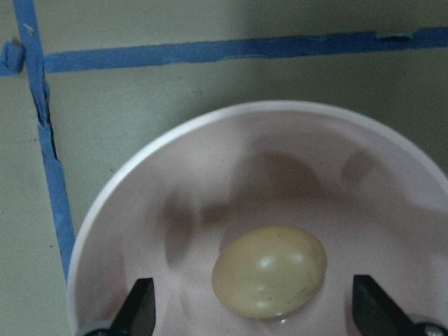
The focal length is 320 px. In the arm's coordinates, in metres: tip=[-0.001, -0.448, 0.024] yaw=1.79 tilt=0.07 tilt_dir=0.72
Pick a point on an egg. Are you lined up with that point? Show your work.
Egg: at (269, 272)
Spot straight below the gripper: (250, 285)
Error right in the image ≈ 0.007 m
Error up in the image ≈ 0.011 m
Image right, in the arm's axes = (cos(yaw), sin(yaw)) = (cos(1.79), sin(1.79)) = (-0.217, 0.976)
Image up, in the arm's axes = (-sin(yaw), cos(yaw)) = (-0.976, -0.217)
Move = error right × image right + error up × image up = 0.007 × (-0.217, 0.976) + 0.011 × (-0.976, -0.217) = (-0.012, 0.004) m
Target = tip + move = (-0.001, -0.448) + (-0.012, 0.004) = (-0.013, -0.444) m
Distance to move = √((-0.012)² + 0.004²) = 0.013 m
Lined up (within 0.02 m)? 0.013 < 0.02, so yes
